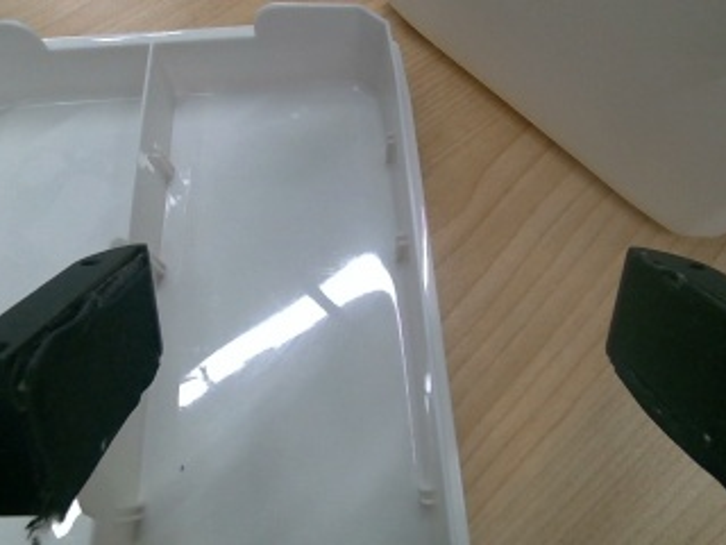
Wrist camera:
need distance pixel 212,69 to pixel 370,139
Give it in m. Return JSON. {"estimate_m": 0.064}
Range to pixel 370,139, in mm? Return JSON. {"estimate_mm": 182}
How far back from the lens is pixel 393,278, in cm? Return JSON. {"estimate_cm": 16.3}
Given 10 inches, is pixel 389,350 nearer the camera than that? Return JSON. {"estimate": true}
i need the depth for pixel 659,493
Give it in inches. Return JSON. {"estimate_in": 5.5}
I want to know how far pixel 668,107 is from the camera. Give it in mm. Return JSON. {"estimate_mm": 131}
